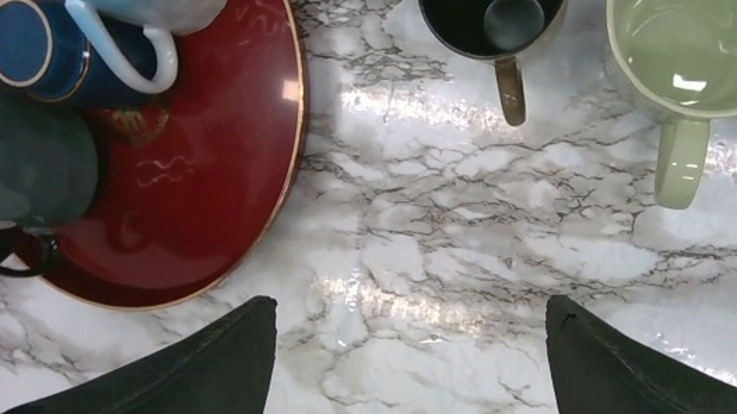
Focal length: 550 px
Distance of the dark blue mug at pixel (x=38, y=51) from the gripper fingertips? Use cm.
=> Approximately 30 cm
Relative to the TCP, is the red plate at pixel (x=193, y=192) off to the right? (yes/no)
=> No
